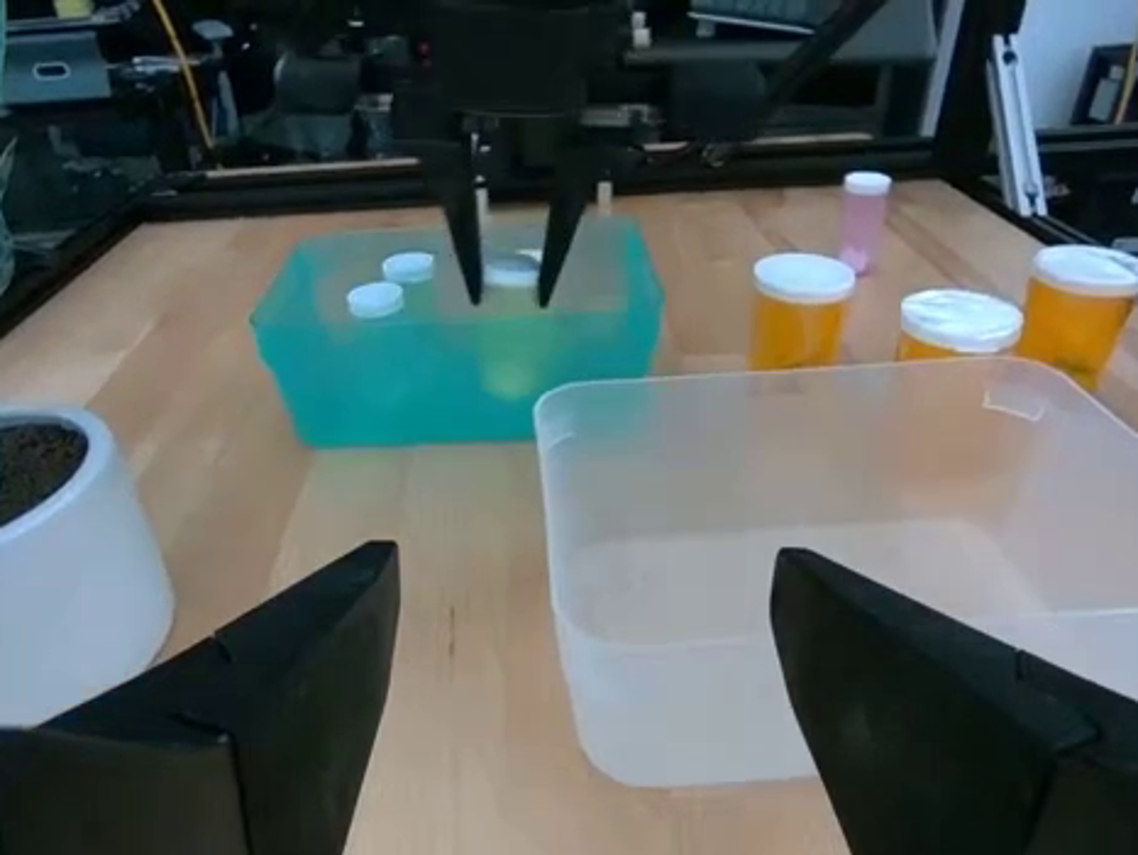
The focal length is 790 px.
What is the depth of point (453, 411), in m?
0.382
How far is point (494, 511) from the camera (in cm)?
34.9
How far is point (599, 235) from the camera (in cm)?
44.0
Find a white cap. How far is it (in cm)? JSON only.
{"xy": [1087, 269], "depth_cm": 35.9}
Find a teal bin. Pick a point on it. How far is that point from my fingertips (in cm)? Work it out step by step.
Where the fingertips would meet: pixel (591, 586), depth ~ 11.0 cm
Teal bin: pixel (409, 367), depth ~ 36.4 cm
Forward = object depth - fingertip depth = 36.4 - 11.0 = 25.4 cm
Right of the fingertips ~ -6.0 cm
Down from the fingertips ~ -5.6 cm
Total distance = sqrt(forward**2 + right**2 + down**2) = sqrt(25.4**2 + (-6.0)**2 + (-5.6)**2) = 26.7 cm
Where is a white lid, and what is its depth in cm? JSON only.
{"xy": [963, 321], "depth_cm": 32.0}
